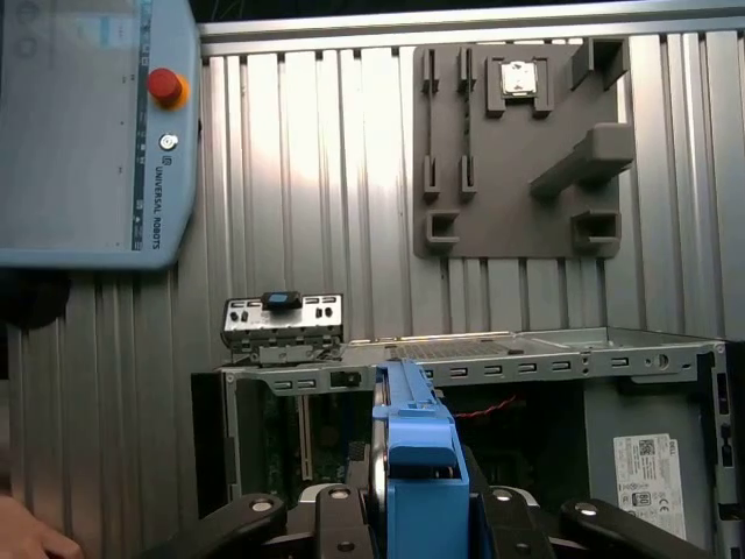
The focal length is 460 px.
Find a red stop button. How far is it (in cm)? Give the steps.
Position in the image: (163, 83)
Endpoints: (159, 107), (175, 73)
Size in the image = sqrt((175 - 159)**2 + (107 - 73)**2) = 38 px
Physical size ~ 3.5 cm
Distance = focal length * physical size / size in the image = 460 * 3.5 / 38 = 42.4 cm
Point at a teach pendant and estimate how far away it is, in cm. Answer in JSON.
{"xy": [80, 128], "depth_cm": 45.0}
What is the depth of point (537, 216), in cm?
46.3
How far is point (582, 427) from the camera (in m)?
0.311
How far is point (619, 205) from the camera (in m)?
0.468
